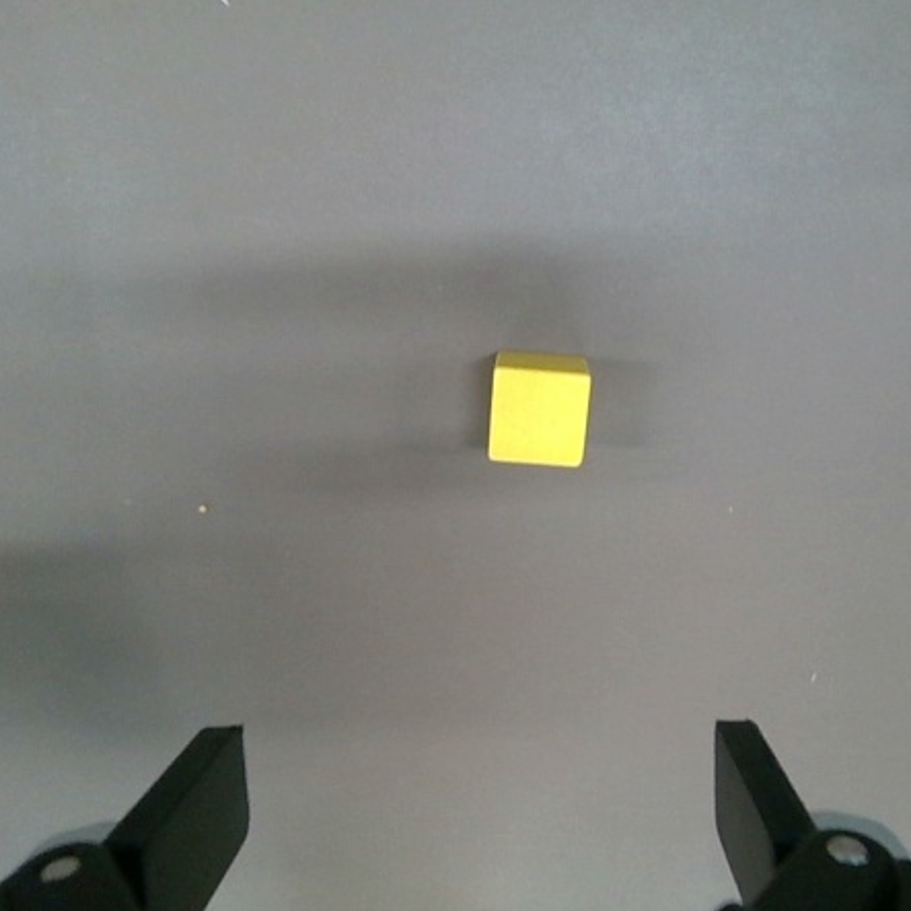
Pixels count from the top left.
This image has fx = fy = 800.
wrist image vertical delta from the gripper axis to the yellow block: 2.0 inches up
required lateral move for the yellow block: right
